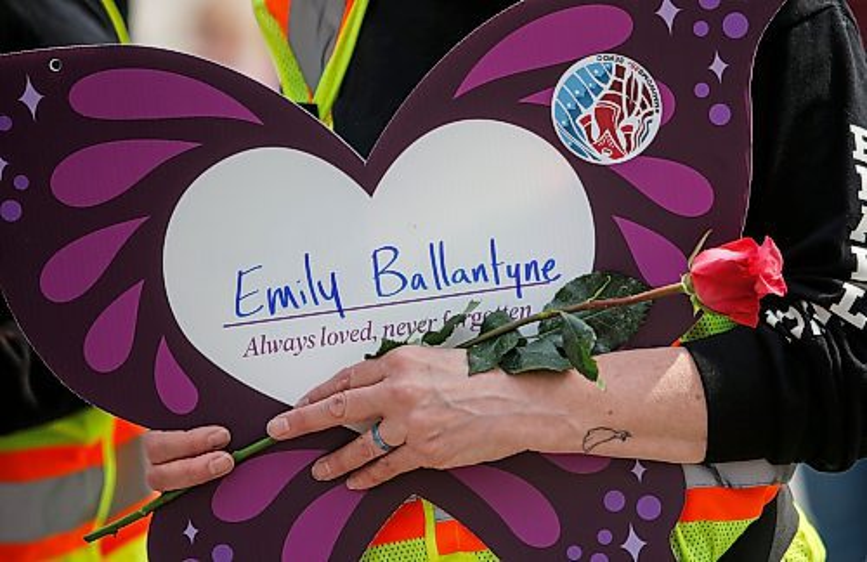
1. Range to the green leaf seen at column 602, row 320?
Somewhere near 4.7 ft.
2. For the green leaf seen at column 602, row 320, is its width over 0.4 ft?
no
